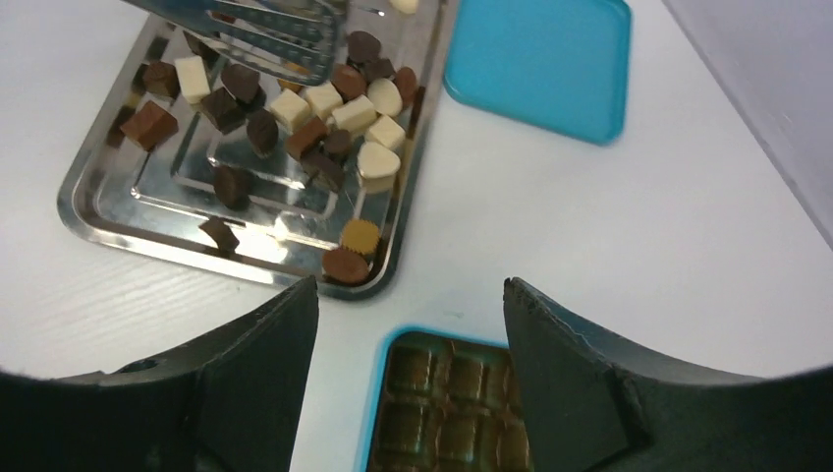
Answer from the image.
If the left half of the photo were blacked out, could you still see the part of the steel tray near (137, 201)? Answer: no
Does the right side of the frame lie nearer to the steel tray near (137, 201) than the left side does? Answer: no
